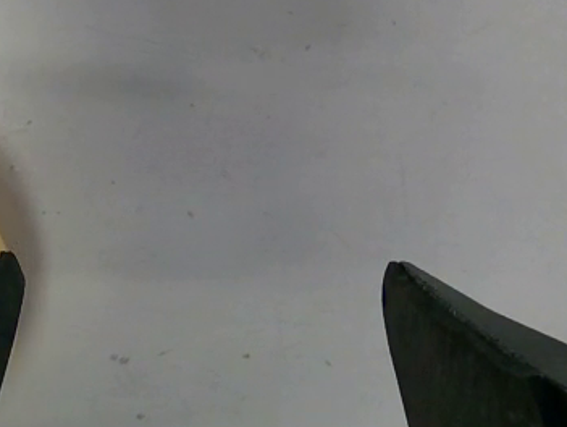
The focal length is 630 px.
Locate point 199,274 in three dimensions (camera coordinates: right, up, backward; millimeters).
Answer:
(-40, -28, -298)

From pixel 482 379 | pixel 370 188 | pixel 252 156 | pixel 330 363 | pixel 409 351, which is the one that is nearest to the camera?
pixel 482 379

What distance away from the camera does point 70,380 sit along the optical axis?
0.30 meters

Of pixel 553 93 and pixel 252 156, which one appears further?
pixel 553 93

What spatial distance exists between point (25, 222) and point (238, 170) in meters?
0.09

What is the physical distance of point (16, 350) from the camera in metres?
0.28

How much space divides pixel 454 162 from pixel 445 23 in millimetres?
70

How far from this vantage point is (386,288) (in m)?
0.15

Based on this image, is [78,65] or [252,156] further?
[252,156]

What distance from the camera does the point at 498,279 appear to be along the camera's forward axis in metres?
0.36

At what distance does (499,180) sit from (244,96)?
0.15m

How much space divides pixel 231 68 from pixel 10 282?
14.5cm

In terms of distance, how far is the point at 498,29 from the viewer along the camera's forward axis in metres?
0.29

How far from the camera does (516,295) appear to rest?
1.228 ft

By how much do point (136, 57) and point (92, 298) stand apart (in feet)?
0.37

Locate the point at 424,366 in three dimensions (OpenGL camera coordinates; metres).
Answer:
(0.026, -0.029, -0.123)

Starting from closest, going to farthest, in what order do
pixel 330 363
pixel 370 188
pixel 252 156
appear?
pixel 252 156
pixel 370 188
pixel 330 363

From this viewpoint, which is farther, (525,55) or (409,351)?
(525,55)

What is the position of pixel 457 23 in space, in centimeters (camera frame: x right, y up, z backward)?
(7.6, 8.3, -28.2)

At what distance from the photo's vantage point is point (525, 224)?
0.35 m

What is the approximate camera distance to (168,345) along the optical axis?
31.1 centimetres

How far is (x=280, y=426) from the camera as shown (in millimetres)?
362

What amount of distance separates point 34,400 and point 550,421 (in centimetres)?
27.7
